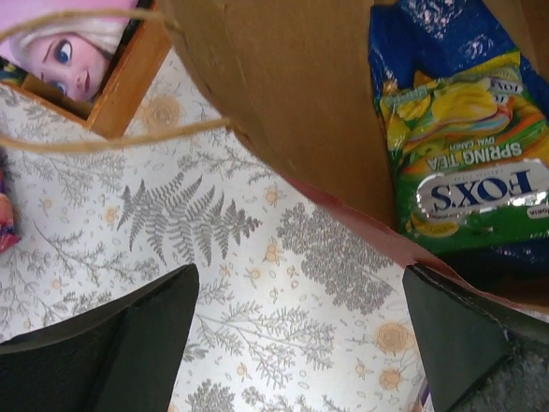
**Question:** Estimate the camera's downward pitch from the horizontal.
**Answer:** Around 77 deg.

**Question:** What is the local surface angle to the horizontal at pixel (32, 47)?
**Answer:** Around 16 deg.

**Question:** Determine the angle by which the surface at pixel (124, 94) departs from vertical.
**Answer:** Around 0 deg.

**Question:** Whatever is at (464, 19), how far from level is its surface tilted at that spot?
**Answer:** Around 8 deg.

